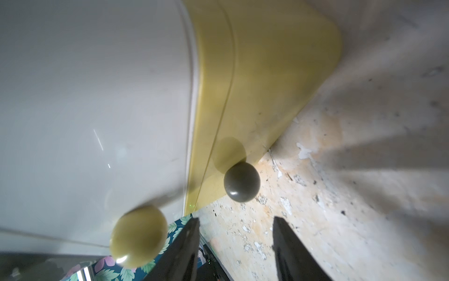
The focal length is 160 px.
<question>From which side should air be blown at the white drawer @ <97, 73> to move it toward the photo's middle, left or right?
A. left
B. right</question>
<answer>A. left</answer>
<question>Going left to right through the image, is the dark knob @ <241, 182> the first of the yellow knob @ <138, 237> and the dark knob @ <241, 182> you would count?
A. no
B. yes</question>
<answer>A. no</answer>
<question>From the camera's viewpoint, would 'go right of the yellow knob @ <138, 237>' be a good hint for finding the dark knob @ <241, 182>?
A. no
B. yes</question>
<answer>B. yes</answer>
<question>Reading the image from its top edge downward, does the dark knob @ <241, 182> come after the yellow knob @ <138, 237>?
A. yes
B. no</question>
<answer>B. no</answer>
<question>Scanning the photo from its right edge to its left, does the centre come after or before the white drawer @ <97, 73>?
A. before
B. after</question>
<answer>A. before</answer>
